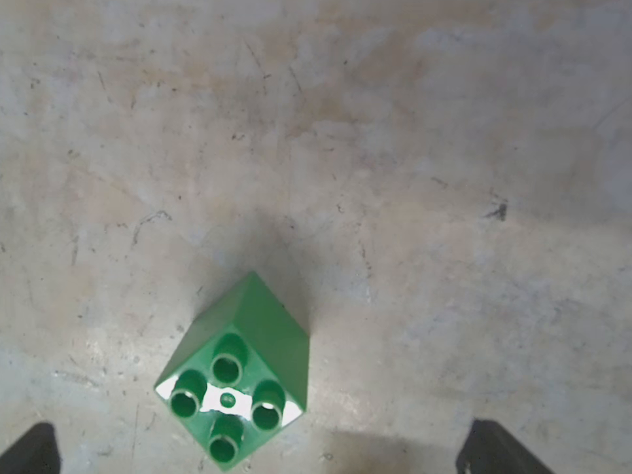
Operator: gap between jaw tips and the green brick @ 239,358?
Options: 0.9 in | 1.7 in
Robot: 0.9 in
